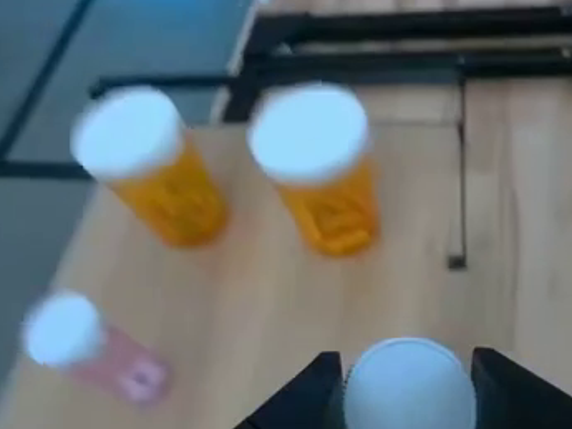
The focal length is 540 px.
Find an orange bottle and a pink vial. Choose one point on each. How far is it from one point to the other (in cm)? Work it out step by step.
Orange bottle: pixel (133, 144), depth ≈ 21.5 cm
Pink vial: pixel (73, 343), depth ≈ 18.2 cm
Offset across the image ≈ 7.6 cm
Depth offset = 21.5 - 18.2 = 3.3 cm
Straight-line distance = √(offset across the image² + depth offset²) = √(7.6² + 3.3²) = 8.3 cm
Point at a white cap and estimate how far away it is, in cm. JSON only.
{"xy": [408, 386], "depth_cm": 10.2}
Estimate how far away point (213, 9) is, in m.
1.953
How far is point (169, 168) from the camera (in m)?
0.221
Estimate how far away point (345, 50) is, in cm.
52.2
